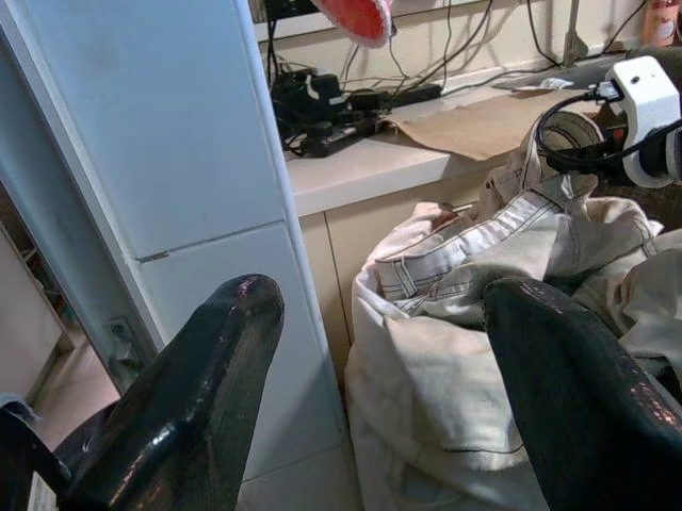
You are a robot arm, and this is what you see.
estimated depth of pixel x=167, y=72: 293 mm
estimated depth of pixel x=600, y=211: 419 mm
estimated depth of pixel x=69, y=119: 282 mm
